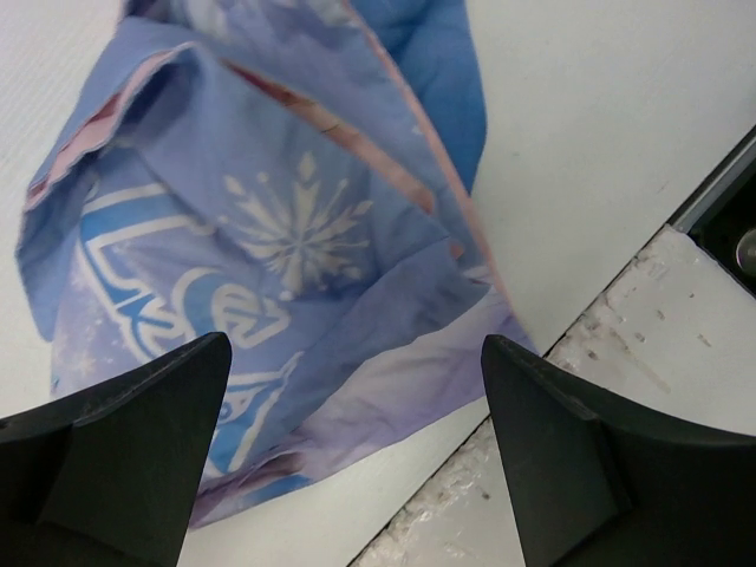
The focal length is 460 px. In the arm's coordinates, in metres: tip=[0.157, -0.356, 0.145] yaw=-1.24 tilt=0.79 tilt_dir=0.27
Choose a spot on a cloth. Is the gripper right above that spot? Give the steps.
Cloth: pixel (273, 236)
Spot straight below the gripper: (352, 313)
Offset right in the image ≈ -0.034 m
Offset up in the image ≈ 0.035 m
Image right, in the arm's axes = (cos(yaw), sin(yaw)) = (cos(-1.24), sin(-1.24)) = (0.325, -0.946)
Image up, in the arm's axes = (-sin(yaw), cos(yaw)) = (0.946, 0.325)
Move = offset right · image right + offset up · image up = -0.034 · (0.325, -0.946) + 0.035 · (0.946, 0.325) = (0.022, 0.044) m
New position = tip + move = (0.157, -0.356) + (0.022, 0.044) = (0.179, -0.312) m
Distance to move = √(0.022² + 0.044²) = 0.049 m
Lined up (within 0.02 m)? 0.049 ≥ 0.02, so no
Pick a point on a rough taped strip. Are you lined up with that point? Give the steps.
Rough taped strip: pixel (584, 336)
Spot straight below the gripper: (352, 313)
Offset right in the image ≈ 0.140 m
Offset up in the image ≈ -0.022 m
Image right, in the arm's axes = (cos(yaw), sin(yaw)) = (cos(-1.24), sin(-1.24)) = (0.325, -0.946)
Image up, in the arm's axes = (-sin(yaw), cos(yaw)) = (0.946, 0.325)
Move = offset right · image right + offset up · image up = 0.140 · (0.325, -0.946) + (-0.022) · (0.946, 0.325) = (0.025, -0.140) m
New position = tip + move = (0.157, -0.356) + (0.025, -0.140) = (0.182, -0.496) m
Distance to move = √(0.025² + (-0.140)²) = 0.142 m
Lined up (within 0.02 m)? 0.142 ≥ 0.02, so no
